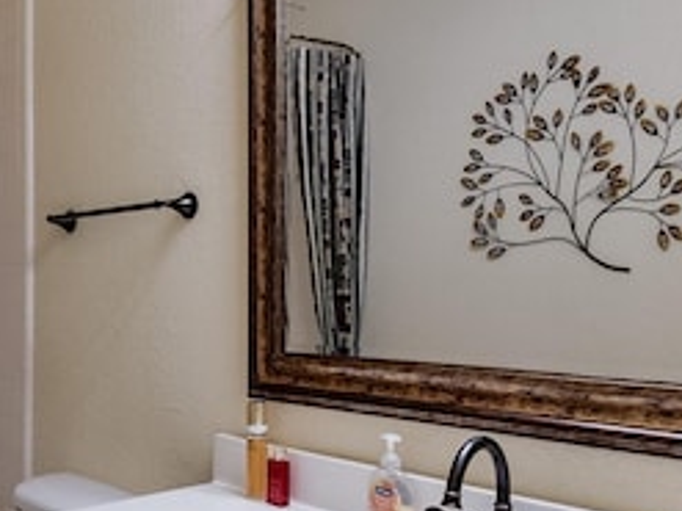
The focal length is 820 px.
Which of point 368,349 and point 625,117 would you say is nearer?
point 625,117

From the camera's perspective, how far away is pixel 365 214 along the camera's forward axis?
4.47ft

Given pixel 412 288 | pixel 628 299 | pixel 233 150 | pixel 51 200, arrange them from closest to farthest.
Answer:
1. pixel 628 299
2. pixel 412 288
3. pixel 233 150
4. pixel 51 200

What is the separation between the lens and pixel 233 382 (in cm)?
152

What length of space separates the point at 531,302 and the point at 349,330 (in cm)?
31

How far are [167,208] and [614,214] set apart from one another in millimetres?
874

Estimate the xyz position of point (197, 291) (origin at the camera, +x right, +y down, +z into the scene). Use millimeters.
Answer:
(-288, 71, 1588)

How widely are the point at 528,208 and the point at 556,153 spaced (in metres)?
0.08

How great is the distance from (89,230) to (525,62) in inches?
42.1

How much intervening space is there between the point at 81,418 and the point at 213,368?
0.48m

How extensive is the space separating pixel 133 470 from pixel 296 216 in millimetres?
695

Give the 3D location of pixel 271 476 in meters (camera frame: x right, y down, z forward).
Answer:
(-0.12, 0.37, 1.35)

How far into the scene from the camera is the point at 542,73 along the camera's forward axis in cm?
118

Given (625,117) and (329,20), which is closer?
(625,117)

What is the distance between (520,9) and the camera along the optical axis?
120 centimetres

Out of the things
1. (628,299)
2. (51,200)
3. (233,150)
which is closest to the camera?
(628,299)

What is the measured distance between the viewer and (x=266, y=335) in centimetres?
144

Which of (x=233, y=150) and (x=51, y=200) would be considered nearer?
(x=233, y=150)

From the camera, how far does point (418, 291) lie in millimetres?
1286

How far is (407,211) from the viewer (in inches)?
51.6

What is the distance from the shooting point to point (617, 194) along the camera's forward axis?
1106mm

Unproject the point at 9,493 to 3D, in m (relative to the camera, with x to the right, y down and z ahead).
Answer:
(-0.87, 0.62, 2.02)

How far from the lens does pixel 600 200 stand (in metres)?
1.12
